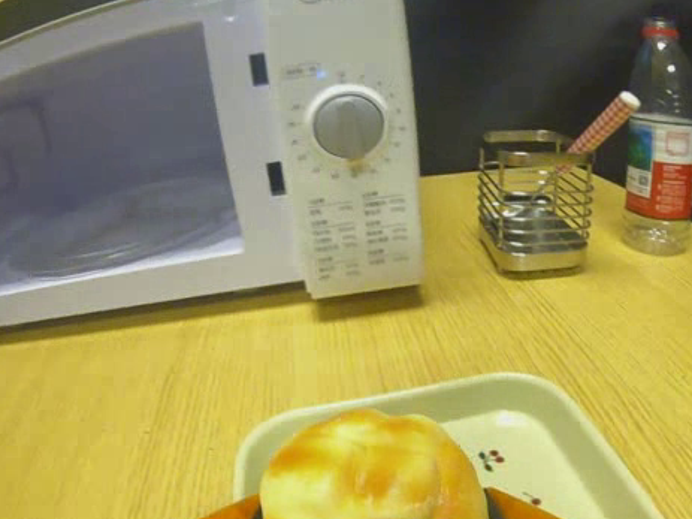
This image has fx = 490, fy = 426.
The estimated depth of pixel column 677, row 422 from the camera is 18.5 centimetres.
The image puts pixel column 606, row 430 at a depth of 19.1 centimetres.
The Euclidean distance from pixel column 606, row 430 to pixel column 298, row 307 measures 21.9 centimetres.
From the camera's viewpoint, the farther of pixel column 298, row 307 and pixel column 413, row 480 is pixel column 298, row 307.
